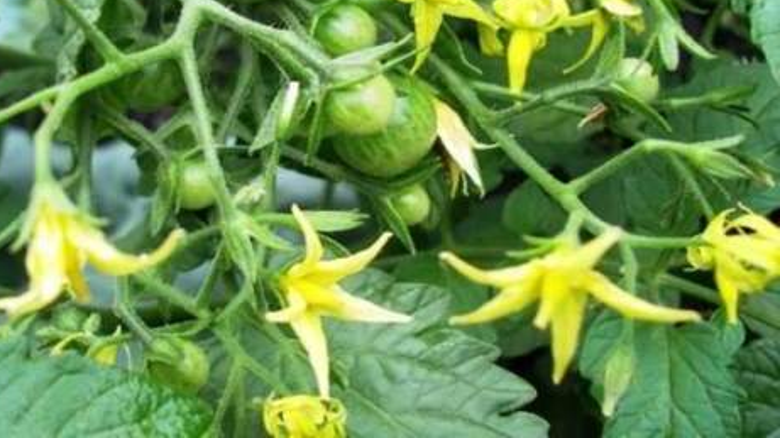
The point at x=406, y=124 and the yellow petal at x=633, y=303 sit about 60 mm from each other.
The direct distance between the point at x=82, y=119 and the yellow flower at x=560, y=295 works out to 92 mm.
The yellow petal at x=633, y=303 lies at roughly 314 mm from the camera.
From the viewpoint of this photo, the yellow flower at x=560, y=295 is 316 mm away.
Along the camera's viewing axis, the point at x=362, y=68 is 347 mm out.
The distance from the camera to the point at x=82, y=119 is 373 mm.
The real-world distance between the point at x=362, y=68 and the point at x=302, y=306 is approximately 38 mm.
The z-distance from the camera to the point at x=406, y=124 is 362 mm.
